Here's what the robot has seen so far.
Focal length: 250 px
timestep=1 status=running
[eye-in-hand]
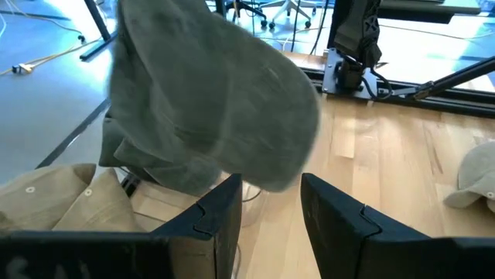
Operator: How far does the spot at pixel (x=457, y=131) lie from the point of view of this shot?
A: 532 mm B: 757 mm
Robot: A
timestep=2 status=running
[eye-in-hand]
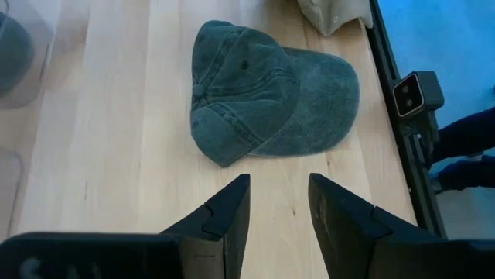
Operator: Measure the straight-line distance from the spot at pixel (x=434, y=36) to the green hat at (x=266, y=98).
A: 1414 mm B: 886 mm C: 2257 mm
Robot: A
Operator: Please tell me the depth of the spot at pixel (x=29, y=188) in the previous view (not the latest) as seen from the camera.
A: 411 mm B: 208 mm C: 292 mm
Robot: C
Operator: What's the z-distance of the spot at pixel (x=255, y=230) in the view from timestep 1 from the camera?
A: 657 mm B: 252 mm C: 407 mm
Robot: C
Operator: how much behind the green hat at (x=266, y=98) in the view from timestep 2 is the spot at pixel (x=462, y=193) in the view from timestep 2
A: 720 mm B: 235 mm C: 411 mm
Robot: A
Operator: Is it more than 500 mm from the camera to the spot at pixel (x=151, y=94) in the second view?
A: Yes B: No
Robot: B
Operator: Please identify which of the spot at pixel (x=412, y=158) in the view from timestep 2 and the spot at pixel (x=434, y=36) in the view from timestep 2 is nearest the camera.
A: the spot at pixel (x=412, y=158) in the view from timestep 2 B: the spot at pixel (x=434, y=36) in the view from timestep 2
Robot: A
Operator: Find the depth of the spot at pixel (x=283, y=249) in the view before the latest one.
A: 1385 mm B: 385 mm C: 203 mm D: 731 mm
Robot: B
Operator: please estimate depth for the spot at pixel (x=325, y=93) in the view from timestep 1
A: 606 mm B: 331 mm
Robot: A
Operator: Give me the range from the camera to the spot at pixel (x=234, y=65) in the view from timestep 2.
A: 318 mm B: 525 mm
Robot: A
